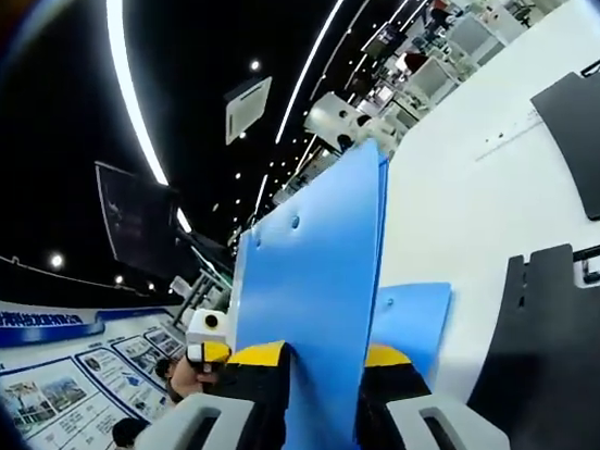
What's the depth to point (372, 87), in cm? 294.1 cm
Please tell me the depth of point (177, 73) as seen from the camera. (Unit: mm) 1819 mm
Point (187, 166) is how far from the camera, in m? 3.222 m
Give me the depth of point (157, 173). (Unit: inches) 88.9 in
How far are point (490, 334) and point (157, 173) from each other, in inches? 113.8 in
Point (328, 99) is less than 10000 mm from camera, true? yes
